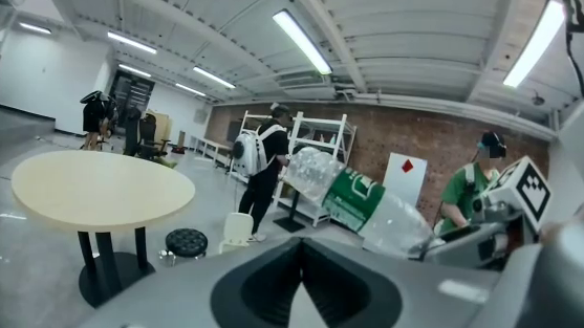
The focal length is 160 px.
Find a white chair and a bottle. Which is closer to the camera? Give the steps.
White chair: at (236, 228), depth ≈ 93.1 cm
Bottle: at (354, 197), depth ≈ 16.3 cm
Compare the depths: 16.3 < 93.1
Closer to the camera: bottle
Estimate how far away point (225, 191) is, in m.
2.978
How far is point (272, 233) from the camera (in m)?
1.943
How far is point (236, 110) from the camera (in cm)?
513.0
